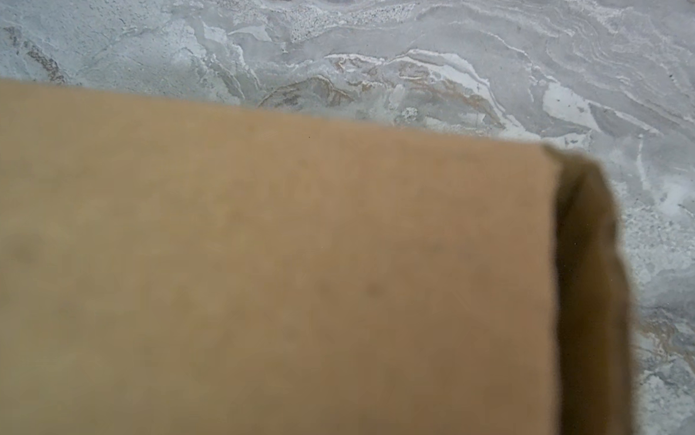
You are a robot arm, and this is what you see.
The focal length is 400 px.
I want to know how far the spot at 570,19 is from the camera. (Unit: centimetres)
23.5
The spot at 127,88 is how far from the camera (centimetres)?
31.7
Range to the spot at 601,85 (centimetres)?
21.1
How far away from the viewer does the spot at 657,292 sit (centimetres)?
16.1
